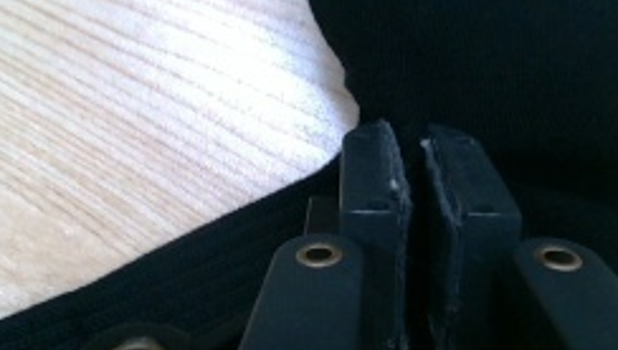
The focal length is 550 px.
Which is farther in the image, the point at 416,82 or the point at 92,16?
the point at 92,16

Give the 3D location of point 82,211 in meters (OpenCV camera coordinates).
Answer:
(-0.046, 0.007, 0.119)

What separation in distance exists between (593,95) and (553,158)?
0.016 metres

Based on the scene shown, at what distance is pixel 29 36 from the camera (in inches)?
5.35

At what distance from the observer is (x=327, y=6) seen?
0.117 m

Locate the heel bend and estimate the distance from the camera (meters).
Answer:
(510,77), 0.102 meters

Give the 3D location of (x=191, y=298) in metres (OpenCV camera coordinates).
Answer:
(-0.019, 0.020, 0.091)

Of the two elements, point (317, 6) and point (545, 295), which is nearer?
point (545, 295)

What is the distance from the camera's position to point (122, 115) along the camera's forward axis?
126 mm

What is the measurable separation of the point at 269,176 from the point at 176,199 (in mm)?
20

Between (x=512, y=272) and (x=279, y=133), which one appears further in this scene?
(x=279, y=133)

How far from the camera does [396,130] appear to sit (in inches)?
3.87

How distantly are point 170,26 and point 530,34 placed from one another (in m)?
0.082

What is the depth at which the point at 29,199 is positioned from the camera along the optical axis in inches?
4.76

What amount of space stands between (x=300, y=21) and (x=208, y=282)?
0.065m

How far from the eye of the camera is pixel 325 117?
11.9 centimetres

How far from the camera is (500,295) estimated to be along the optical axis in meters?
0.074

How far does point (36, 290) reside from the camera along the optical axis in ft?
0.373
